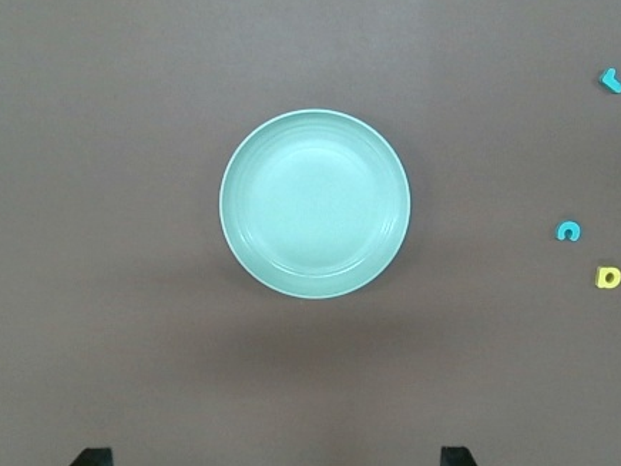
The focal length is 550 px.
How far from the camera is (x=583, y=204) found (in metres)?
0.594

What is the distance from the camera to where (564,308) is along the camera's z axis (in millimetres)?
616

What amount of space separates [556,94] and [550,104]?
11 millimetres

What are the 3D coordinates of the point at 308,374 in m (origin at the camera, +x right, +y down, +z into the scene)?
(-0.002, 0.162, 0.631)

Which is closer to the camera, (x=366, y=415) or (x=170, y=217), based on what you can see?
(x=170, y=217)

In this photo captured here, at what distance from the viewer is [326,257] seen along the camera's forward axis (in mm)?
597

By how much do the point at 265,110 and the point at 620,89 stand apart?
0.366 m

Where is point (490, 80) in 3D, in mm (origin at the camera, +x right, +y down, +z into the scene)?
(185, -157, 570)

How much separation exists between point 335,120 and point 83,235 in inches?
11.78

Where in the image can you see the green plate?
(315, 204)

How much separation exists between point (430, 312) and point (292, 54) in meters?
0.315

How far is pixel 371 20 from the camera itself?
1.833ft

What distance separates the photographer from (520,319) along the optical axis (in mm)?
619

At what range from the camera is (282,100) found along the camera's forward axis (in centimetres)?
57.4

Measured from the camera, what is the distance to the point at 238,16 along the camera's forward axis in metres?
0.558

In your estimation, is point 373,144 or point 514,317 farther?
point 514,317

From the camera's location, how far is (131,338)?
623mm
